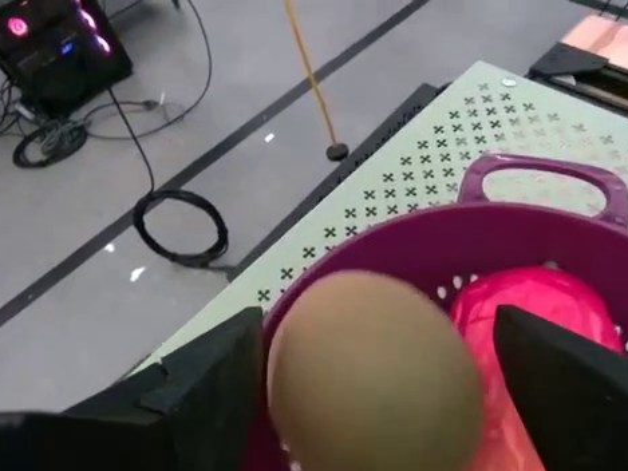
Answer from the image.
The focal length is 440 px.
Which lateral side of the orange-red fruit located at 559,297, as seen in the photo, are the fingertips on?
left
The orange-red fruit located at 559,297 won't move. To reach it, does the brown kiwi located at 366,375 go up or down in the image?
up
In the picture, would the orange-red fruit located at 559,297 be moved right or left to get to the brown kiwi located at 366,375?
left
